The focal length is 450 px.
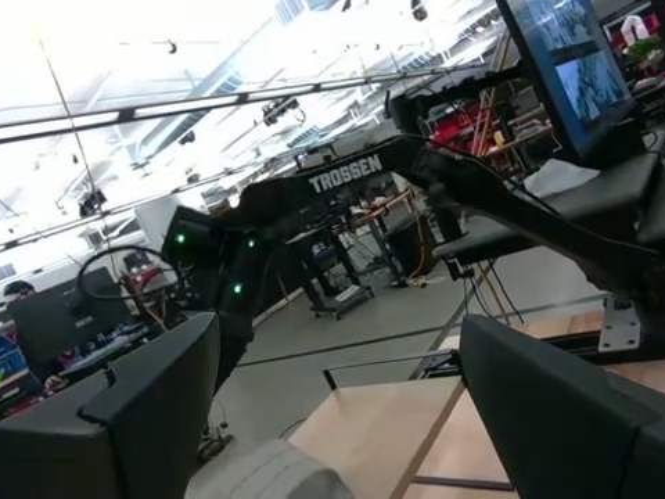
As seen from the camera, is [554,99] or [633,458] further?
[554,99]

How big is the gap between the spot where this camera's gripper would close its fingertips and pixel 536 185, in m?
1.203

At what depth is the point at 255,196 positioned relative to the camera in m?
0.543

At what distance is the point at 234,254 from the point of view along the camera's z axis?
0.549 metres

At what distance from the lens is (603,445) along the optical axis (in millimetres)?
66

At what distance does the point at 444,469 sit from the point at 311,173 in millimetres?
438

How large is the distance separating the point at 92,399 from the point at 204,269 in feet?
1.654

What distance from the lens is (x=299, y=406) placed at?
3.026 meters

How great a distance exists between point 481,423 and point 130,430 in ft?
2.330

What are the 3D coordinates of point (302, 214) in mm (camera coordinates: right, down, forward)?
(-38, -43, 554)

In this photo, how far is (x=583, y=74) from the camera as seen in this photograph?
104.9cm

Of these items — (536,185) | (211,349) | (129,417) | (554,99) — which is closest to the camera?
(129,417)

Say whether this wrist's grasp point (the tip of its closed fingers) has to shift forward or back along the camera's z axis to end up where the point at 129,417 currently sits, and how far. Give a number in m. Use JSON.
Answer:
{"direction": "back", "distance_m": 0.050}

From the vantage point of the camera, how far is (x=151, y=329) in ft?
9.917

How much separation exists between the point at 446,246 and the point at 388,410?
28.17 inches

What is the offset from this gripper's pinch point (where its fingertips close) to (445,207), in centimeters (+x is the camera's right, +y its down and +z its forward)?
(13.9, -7.3, 46.7)

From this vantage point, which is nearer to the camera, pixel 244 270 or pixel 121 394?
pixel 121 394

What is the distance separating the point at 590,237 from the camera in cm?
58.8

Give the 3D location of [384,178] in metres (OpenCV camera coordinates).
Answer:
(0.064, -0.089, 0.567)

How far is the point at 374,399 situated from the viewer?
58.6cm

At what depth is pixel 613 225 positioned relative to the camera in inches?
35.18

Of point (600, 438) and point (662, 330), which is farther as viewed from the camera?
point (662, 330)

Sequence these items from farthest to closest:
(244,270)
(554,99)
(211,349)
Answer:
1. (554,99)
2. (244,270)
3. (211,349)

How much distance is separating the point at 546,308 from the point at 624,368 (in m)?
2.291

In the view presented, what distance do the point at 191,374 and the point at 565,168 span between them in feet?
4.049

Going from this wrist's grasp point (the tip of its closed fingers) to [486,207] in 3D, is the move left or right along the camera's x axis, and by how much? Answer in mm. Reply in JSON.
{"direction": "right", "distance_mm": 187}

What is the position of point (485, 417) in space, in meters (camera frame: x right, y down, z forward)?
(0.032, 0.036, 0.097)
